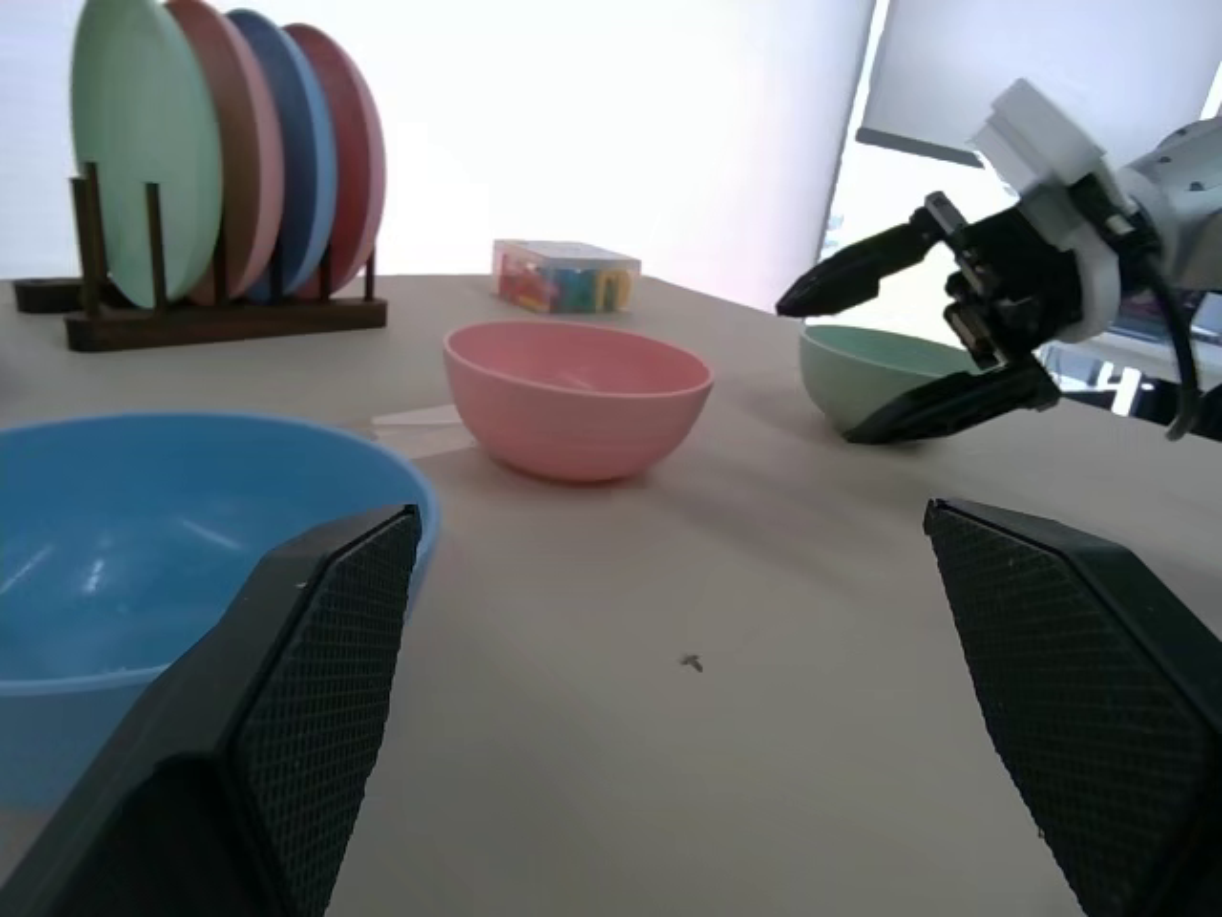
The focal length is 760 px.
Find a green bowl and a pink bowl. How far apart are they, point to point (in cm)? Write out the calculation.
Green bowl: at (854, 367), depth ≈ 42.3 cm
Pink bowl: at (625, 396), depth ≈ 32.1 cm
Difference in the image plane ≈ 13.3 cm
Depth difference = 42.3 - 32.1 = 10.2 cm
Distance = √(difference in the image plane² + depth difference²) = √(13.3² + 10.2²) = 16.8 cm
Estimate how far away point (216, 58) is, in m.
0.449
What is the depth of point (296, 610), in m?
0.069
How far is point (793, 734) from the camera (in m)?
0.220
